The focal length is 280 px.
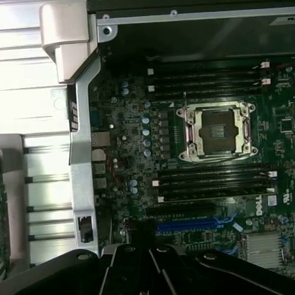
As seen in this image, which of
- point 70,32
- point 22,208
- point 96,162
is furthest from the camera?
point 22,208

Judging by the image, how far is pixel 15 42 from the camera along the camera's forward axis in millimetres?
350

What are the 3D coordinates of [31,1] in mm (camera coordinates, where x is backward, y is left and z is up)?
(-350, 153, 194)

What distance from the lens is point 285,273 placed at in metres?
0.38

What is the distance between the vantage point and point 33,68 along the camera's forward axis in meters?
0.35

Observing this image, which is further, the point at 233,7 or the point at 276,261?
the point at 276,261

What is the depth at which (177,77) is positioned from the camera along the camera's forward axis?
0.35 metres

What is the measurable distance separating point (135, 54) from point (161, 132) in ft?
0.33

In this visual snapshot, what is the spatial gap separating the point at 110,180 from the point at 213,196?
0.433ft

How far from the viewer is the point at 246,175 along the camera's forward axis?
364 mm

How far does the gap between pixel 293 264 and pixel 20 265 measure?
36.0 cm

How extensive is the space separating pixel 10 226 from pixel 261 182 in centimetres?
33.6

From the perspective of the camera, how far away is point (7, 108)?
1.156 feet

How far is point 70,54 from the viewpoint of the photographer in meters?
0.20

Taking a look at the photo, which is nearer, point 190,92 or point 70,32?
point 70,32

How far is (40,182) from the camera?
35.9 cm

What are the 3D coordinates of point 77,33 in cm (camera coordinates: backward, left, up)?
(-19.6, 5.0, 8.3)
